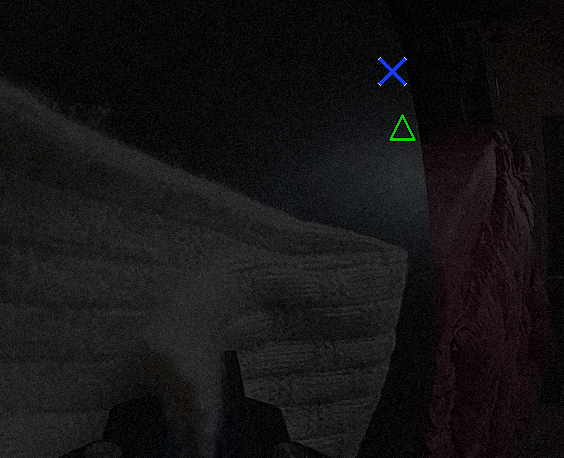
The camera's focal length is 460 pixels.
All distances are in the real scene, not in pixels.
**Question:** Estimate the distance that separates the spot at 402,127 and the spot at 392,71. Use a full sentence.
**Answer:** A string stretched from the spot at 402,127 to the spot at 392,71 would measure 5.2 cm.

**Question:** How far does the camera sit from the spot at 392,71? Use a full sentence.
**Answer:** The photo places the spot at 392,71 at a depth of 39.7 cm.

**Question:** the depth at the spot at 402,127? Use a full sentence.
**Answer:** In camera coordinates, the spot at 402,127 has a depth of 40.6 cm.

